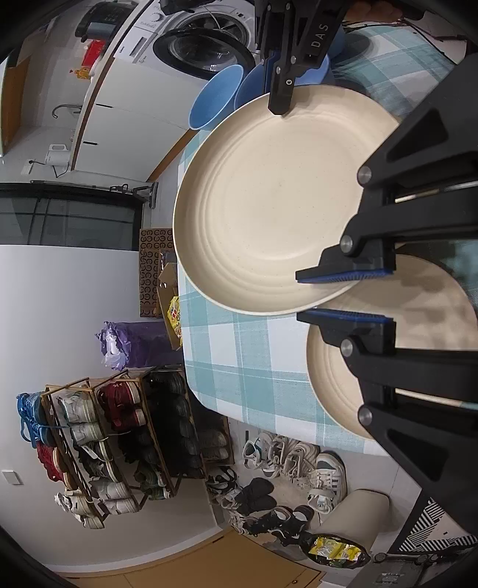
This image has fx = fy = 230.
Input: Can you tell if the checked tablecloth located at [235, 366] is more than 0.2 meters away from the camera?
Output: yes
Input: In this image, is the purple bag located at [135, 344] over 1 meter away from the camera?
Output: no
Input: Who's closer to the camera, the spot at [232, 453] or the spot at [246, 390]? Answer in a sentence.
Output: Of the two, the spot at [232, 453] and the spot at [246, 390], the one nearest the camera is the spot at [246, 390].
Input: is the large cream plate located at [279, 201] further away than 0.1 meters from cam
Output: yes
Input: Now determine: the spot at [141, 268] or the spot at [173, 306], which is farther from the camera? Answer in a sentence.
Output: Of the spot at [141, 268] and the spot at [173, 306], the camera is farther from the spot at [141, 268].
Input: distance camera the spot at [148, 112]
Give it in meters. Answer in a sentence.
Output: The depth of the spot at [148, 112] is 1.021 meters.
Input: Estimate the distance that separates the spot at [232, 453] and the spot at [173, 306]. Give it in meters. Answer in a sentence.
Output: The straight-line distance between the spot at [232, 453] and the spot at [173, 306] is 0.884 meters.
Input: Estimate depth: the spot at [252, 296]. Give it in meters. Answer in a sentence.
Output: From where the picture was taken, the spot at [252, 296] is about 0.149 meters away.
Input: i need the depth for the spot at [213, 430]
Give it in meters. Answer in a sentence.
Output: In camera coordinates, the spot at [213, 430] has a depth of 1.069 meters.
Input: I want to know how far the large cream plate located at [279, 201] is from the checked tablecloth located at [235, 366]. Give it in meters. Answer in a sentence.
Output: The real-world distance between the large cream plate located at [279, 201] and the checked tablecloth located at [235, 366] is approximately 0.296 meters.
